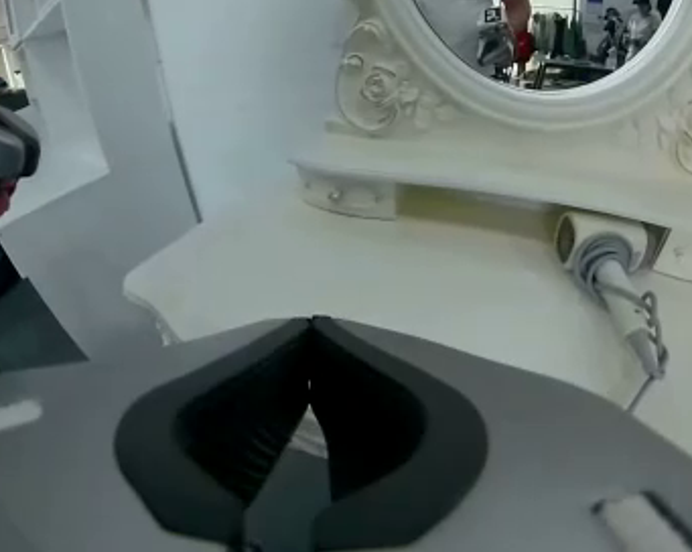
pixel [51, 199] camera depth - 60.5 cm
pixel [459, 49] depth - 37.2 cm
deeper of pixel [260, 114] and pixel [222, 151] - pixel [222, 151]
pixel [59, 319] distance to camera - 74.5 cm
